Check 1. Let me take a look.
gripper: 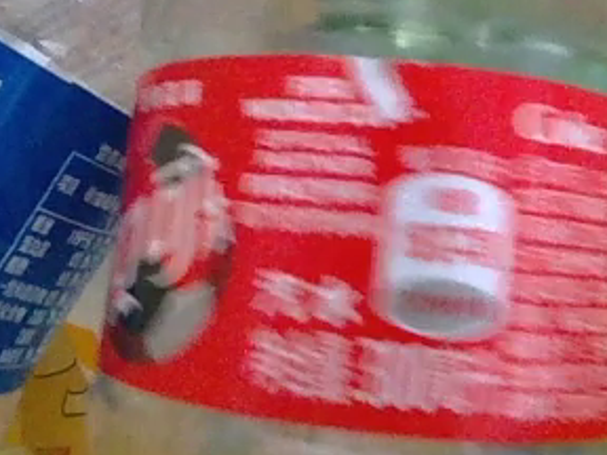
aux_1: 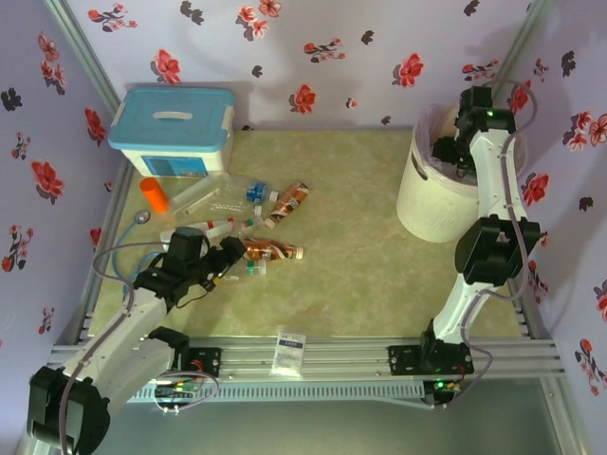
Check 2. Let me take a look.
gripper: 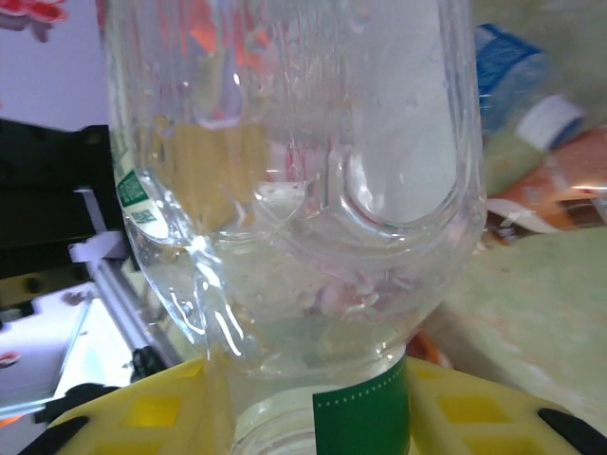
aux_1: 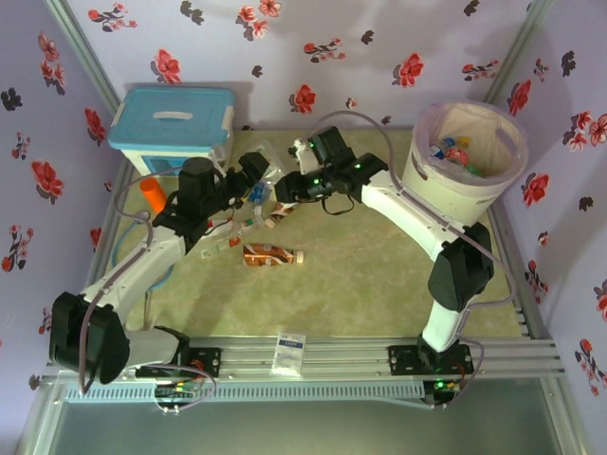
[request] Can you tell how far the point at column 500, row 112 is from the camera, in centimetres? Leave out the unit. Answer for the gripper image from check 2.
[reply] 24.2
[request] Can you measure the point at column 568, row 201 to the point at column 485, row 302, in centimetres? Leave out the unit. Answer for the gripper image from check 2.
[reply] 9.7
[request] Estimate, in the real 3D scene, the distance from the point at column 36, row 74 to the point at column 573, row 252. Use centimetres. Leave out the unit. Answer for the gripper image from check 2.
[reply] 61.8
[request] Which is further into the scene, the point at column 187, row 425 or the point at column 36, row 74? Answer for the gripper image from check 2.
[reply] point at column 36, row 74
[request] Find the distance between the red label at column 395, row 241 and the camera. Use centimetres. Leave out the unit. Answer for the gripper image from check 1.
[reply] 6.9
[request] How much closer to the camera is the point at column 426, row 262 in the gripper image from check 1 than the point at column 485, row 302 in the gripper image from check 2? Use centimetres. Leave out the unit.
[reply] 20.4
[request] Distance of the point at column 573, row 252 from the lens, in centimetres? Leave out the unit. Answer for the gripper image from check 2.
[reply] 24.5
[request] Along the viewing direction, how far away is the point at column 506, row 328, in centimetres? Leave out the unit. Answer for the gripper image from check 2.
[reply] 26.3
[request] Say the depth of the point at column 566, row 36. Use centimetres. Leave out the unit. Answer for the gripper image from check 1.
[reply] 7.4
